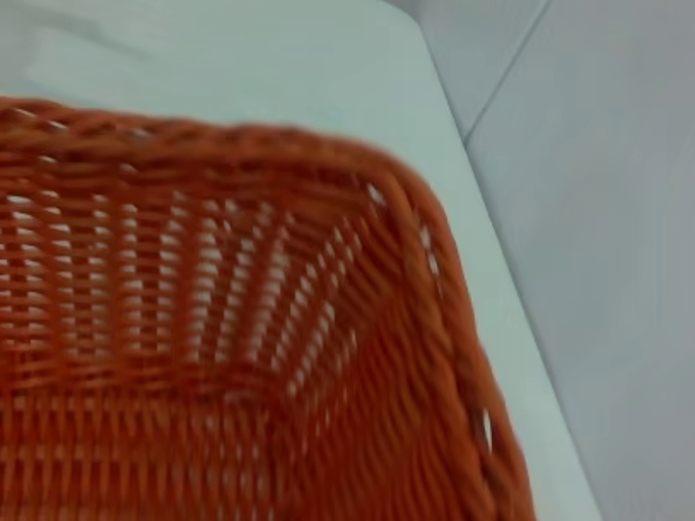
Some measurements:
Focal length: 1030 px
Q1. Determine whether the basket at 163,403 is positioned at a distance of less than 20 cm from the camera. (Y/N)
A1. N

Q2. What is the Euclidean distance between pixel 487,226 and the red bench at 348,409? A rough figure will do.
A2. I can't find the red bench in this picture.

